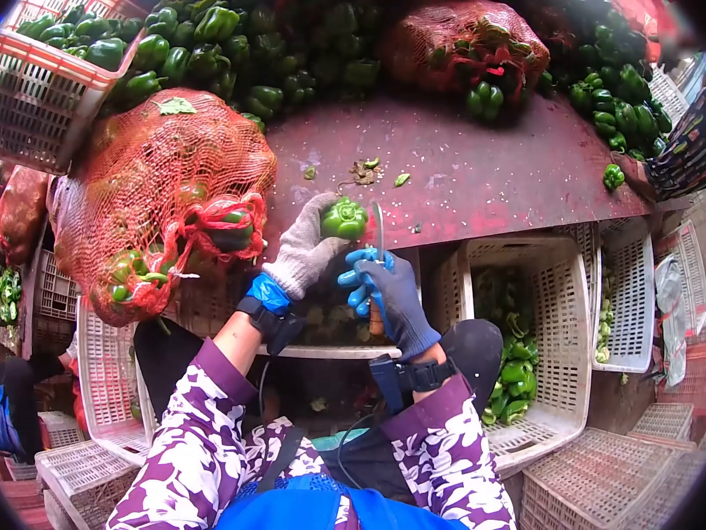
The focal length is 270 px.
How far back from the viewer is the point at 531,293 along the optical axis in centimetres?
70.5

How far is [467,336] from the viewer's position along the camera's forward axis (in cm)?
32.7

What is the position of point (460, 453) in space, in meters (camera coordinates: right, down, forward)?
(0.128, 0.220, 0.243)

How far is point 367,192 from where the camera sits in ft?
1.564

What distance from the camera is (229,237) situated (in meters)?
0.372

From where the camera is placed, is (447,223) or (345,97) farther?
(345,97)

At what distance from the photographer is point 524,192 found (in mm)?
460

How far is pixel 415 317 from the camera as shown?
0.977 feet

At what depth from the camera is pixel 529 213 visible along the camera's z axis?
0.446 metres

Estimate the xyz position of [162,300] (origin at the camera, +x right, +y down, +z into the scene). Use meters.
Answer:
(-0.255, 0.049, 0.296)

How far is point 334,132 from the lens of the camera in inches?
20.41

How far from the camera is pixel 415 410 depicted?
0.288m

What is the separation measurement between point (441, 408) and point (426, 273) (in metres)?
0.519

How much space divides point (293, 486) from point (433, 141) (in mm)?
657

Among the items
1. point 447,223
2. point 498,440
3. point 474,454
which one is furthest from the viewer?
point 498,440

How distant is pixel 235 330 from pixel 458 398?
28.4 cm

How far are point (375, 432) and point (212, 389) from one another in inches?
9.31

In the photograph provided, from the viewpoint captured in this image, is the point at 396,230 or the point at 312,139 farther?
the point at 312,139

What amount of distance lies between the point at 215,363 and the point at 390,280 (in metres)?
0.233

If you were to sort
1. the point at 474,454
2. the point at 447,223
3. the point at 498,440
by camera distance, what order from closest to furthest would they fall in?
the point at 474,454, the point at 447,223, the point at 498,440

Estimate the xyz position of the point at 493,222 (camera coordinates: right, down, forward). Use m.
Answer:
(0.258, -0.076, 0.445)

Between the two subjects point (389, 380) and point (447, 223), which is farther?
point (447, 223)

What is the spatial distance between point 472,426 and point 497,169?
18.47 inches
